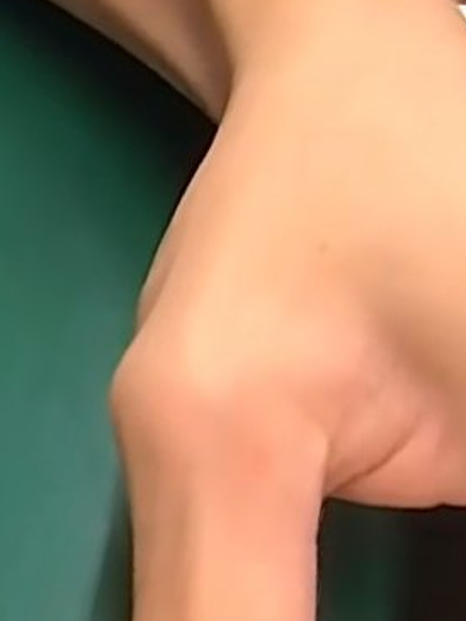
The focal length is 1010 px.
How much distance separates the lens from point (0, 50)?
0.227 meters

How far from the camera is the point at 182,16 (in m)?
0.168

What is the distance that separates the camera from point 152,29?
0.179 meters

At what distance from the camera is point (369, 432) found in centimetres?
11.6

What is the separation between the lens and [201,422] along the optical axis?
0.108 meters

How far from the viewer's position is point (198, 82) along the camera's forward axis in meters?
0.172

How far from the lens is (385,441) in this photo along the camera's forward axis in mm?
117

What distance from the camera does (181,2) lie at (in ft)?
0.548
